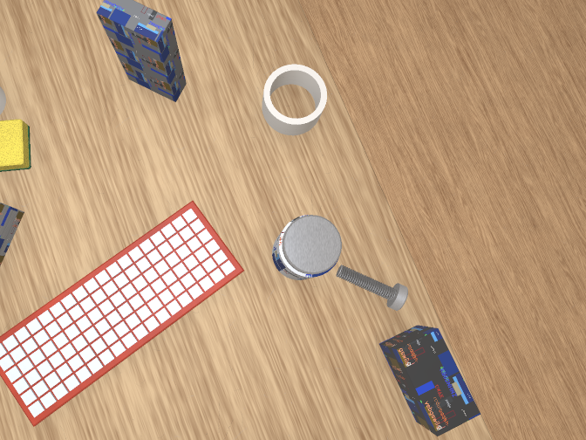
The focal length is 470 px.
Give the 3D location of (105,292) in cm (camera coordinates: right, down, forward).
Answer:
(-26.9, 10.3, 65.6)

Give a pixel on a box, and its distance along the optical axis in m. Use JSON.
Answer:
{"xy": [429, 379], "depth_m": 0.632}

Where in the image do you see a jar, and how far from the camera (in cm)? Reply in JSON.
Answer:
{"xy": [307, 248], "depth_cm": 57.7}

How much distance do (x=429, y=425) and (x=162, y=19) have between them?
2.023ft

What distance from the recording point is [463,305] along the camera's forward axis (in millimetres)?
1374

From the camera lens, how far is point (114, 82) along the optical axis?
0.72m

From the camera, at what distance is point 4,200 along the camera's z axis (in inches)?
26.42

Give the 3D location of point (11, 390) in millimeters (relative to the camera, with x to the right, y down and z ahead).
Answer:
(-387, 235, 620)

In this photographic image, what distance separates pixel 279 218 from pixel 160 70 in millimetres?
272

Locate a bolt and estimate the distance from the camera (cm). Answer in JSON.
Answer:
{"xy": [376, 287], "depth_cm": 69.1}

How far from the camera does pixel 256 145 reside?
28.81 inches

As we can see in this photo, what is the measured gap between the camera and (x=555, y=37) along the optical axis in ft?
5.08

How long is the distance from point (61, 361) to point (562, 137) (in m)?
1.49

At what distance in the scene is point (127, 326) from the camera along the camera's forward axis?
0.65 meters

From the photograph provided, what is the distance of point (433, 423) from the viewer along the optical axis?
624 mm

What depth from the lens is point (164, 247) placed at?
673mm

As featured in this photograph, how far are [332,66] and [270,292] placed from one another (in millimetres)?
951
